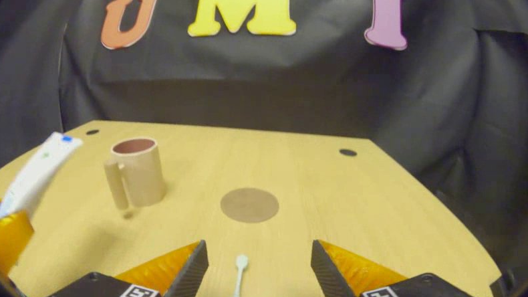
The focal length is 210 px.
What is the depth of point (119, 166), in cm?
26.0
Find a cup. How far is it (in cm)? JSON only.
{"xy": [132, 166], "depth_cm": 27.0}
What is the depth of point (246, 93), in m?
0.680
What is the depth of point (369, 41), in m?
0.518
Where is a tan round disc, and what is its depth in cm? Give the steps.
Location: (248, 205)
Opposite edges: (220, 205), (278, 205)
Apparent size = 278 - 220 = 58 px
Physical size ≈ 9.4 cm
Distance = focal length * physical size / apparent size = 210 * 9.4 / 58 = 34.0 cm
